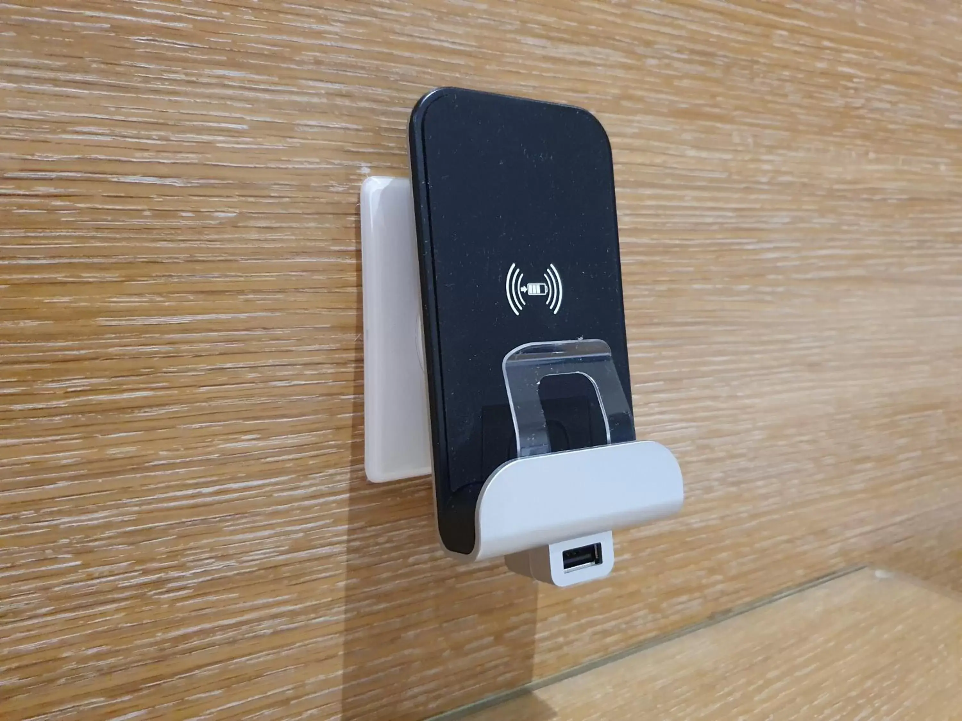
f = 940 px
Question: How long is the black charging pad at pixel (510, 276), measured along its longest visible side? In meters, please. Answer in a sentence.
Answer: The length of the black charging pad at pixel (510, 276) is about 0.121 meters.

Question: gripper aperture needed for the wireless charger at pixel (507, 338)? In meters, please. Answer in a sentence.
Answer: The width of the wireless charger at pixel (507, 338) is 0.069 meters.

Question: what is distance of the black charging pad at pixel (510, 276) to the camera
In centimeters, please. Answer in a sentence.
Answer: The black charging pad at pixel (510, 276) sits 24.8 centimeters from the camera.

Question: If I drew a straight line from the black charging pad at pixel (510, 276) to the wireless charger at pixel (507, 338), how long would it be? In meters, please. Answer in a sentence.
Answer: The estimated distance from the wireless charger at pixel (507, 338) to the black charging pad at pixel (510, 276) is 0.017 meters.

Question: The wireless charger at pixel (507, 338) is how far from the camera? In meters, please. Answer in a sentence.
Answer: The estimated depth of the wireless charger at pixel (507, 338) from the camera is 0.246 meters.

